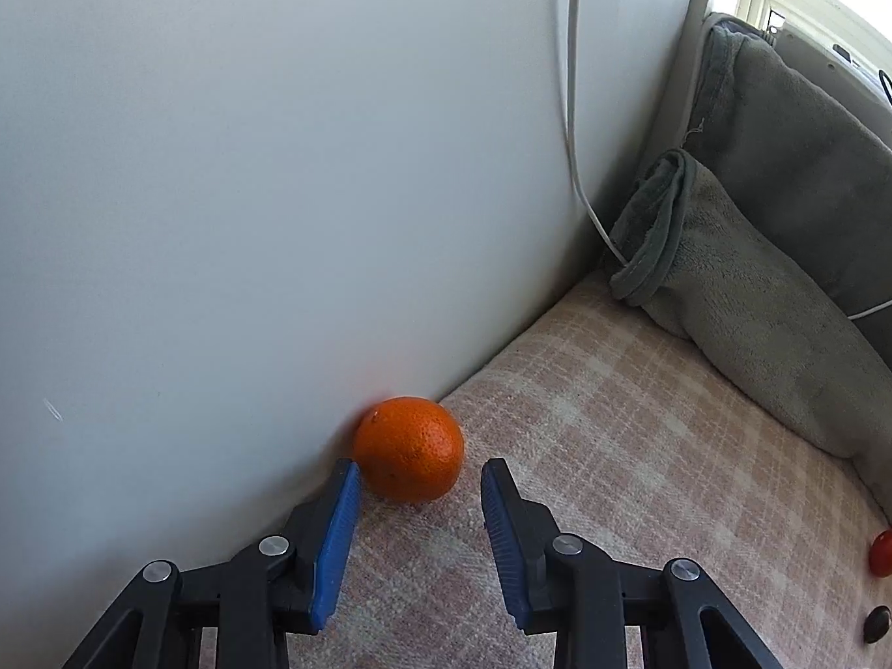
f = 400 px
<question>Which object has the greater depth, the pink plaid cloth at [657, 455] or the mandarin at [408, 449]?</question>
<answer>The pink plaid cloth is further away.</answer>
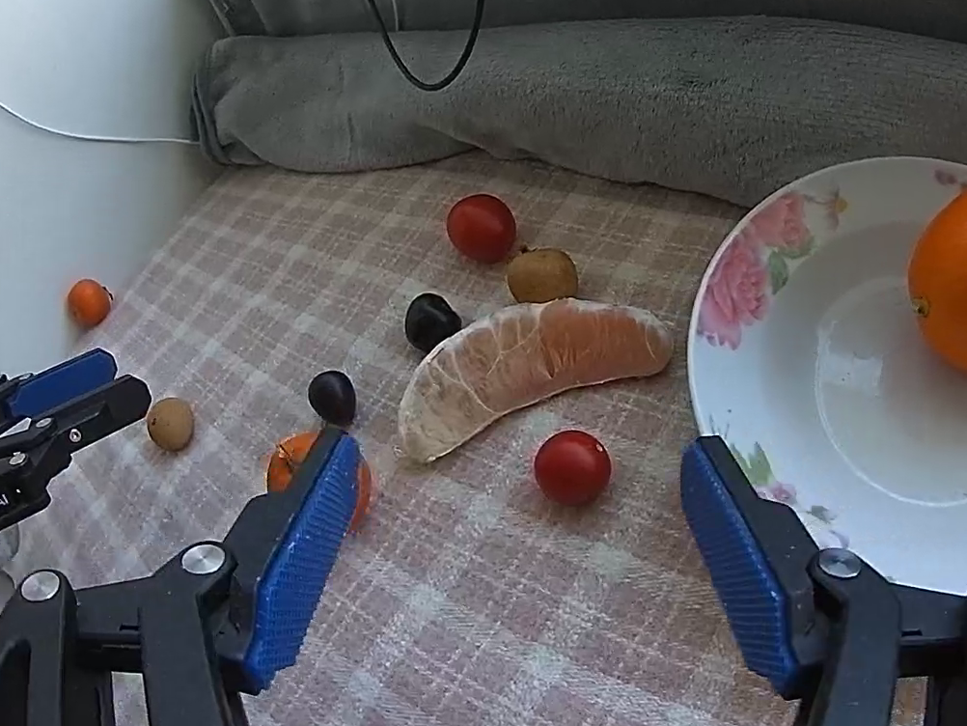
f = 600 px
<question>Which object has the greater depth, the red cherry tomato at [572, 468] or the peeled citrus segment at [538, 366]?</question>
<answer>The peeled citrus segment is further away.</answer>
